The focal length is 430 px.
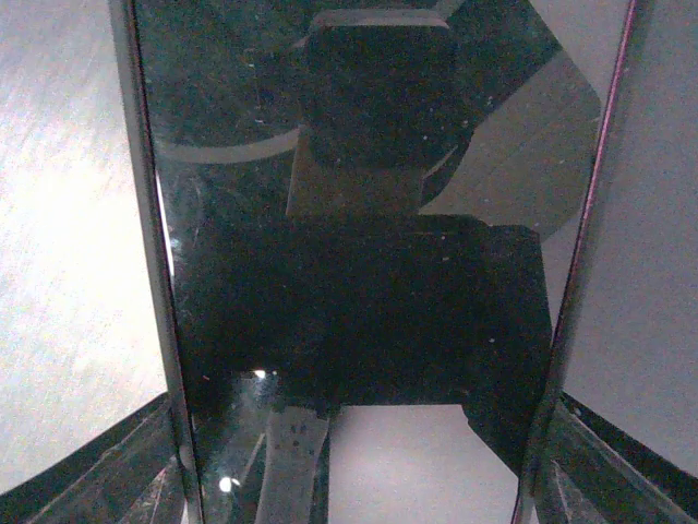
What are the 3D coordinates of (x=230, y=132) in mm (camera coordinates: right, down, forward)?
(-18, -21, 68)

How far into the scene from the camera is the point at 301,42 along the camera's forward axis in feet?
0.205

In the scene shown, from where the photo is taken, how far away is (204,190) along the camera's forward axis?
0.071m

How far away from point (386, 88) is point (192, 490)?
0.092 m

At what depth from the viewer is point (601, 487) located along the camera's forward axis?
0.243ft

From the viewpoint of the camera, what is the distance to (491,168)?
71mm

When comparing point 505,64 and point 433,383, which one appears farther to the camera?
point 433,383

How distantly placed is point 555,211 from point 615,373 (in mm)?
44

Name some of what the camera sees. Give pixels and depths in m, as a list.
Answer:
- bare dark phone [360, 251]: 0.075 m

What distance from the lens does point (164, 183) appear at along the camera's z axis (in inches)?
2.78

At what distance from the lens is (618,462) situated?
0.069m

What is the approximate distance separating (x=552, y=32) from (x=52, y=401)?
136 millimetres

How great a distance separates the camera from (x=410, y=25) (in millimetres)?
62

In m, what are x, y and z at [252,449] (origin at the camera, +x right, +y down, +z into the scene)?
(-0.020, 0.040, 0.091)

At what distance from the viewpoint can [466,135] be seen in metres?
0.069

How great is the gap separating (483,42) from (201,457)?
3.73 inches

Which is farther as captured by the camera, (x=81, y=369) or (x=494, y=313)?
(x=81, y=369)
